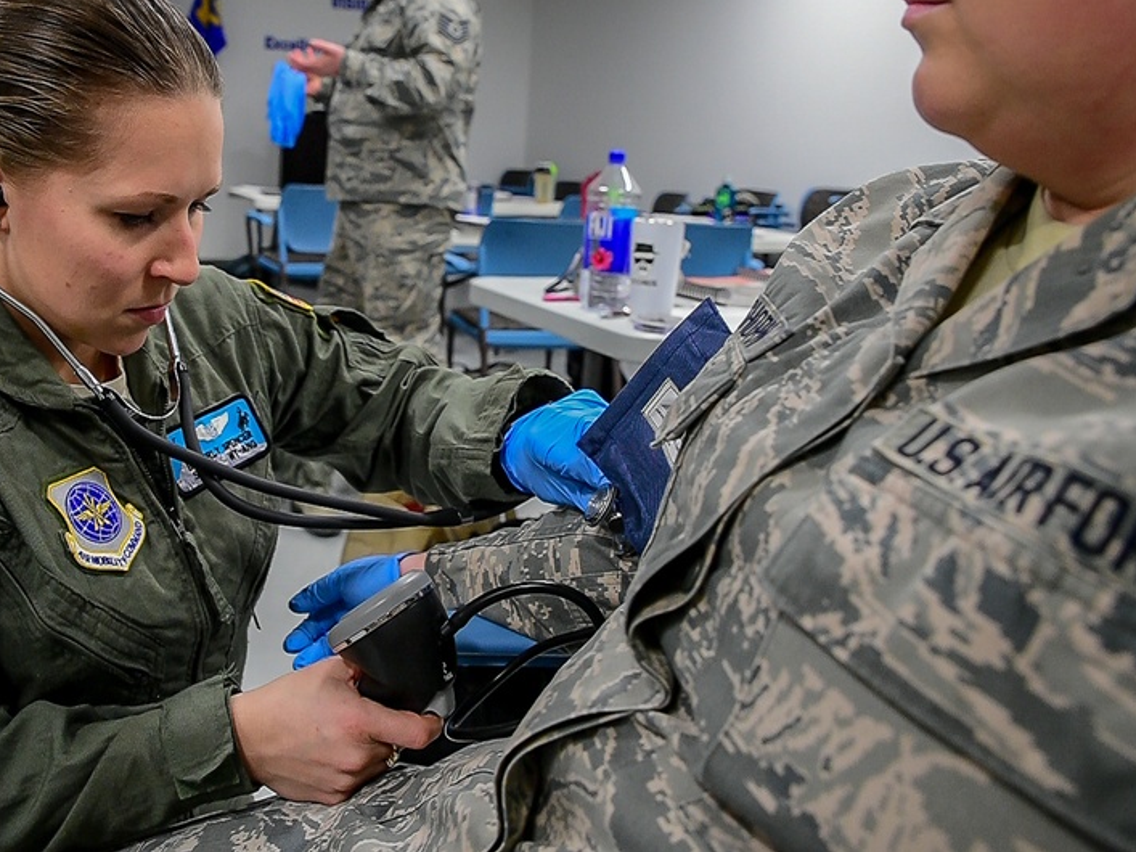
1. what's the real distance the stethoscope tubing at (192, 447) to point (1086, 536)
Give it in inches. Tell me briefly.
roughly 21.1 in
2. Is distance camera to the stethoscope tubing smaller than 10 in?
No
3. What's the straight distance from the blue nitrile glove at (335, 603) over to point (942, 606)? Give it in inches. Tell me briefly.
Looks like 20.5 in.
4. The plastic water bottle at (611, 237) to point (77, 500), how far? Give it in inches. Tell me briefly.
37.4 in
5. distance camera the plastic water bottle at (611, 237)
Give it in inches. Tell me briefly.
Roughly 59.4 in.
6. Between the blue nitrile glove at (335, 603) and point (77, 500), which is at greater depth? Tell me briefly.
Farther: the blue nitrile glove at (335, 603)
